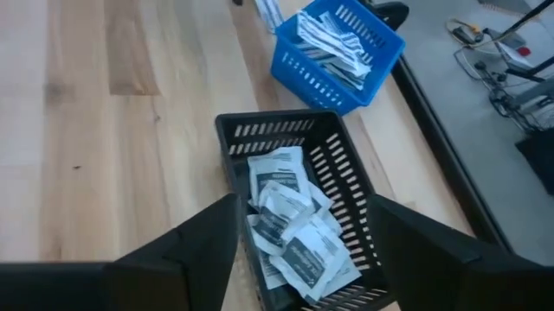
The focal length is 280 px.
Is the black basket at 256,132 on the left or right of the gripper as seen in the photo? left
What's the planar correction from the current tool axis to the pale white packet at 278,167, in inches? left: 0.4 in, down: 1.5 in
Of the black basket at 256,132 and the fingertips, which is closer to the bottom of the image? the fingertips
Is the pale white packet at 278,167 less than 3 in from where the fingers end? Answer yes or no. no
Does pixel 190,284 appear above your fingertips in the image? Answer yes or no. no
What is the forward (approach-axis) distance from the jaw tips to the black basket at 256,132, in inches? approx. 4.8 in
